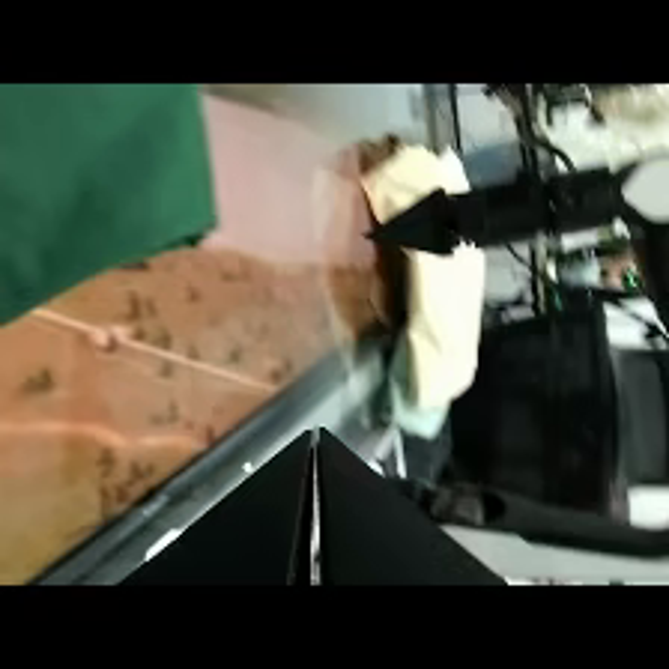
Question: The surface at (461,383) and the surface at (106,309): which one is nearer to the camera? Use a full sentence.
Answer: Weighing the surface at (461,383) against the surface at (106,309) for camera distance, the nearer is the surface at (106,309).

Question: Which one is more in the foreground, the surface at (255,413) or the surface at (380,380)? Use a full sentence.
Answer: Of the surface at (380,380) and the surface at (255,413), the one nearer the lens is the surface at (255,413).

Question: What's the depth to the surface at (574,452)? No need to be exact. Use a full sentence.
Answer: The depth of the surface at (574,452) is 165cm.

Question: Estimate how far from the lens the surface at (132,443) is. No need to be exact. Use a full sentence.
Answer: The camera sees the surface at (132,443) at a depth of 48cm.

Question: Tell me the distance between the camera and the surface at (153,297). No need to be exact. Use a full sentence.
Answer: The camera sees the surface at (153,297) at a depth of 50cm.

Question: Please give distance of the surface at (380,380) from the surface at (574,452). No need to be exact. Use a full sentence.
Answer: The segment joining the surface at (380,380) and the surface at (574,452) has a length of 91cm.

